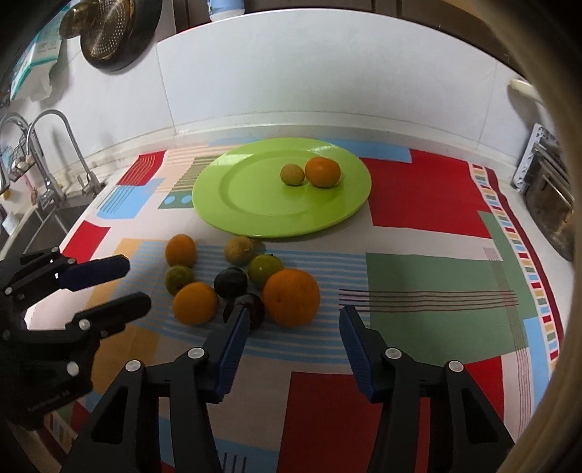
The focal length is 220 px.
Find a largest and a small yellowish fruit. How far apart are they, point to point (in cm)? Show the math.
Largest: pixel (291, 302), depth ≈ 13.8 cm
Small yellowish fruit: pixel (291, 174), depth ≈ 25.1 cm
Offset across the image ≈ 12.1 cm
Depth offset = 25.1 − 13.8 = 11.3 cm
Total distance = √(offset across the image² + depth offset²) = √(12.1² + 11.3²) = 16.6 cm
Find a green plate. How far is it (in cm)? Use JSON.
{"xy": [247, 203], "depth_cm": 24.7}
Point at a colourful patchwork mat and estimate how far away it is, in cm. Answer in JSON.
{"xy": [418, 203], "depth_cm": 24.5}
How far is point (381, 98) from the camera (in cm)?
27.4
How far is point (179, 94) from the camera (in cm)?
28.8
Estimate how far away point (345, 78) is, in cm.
25.9
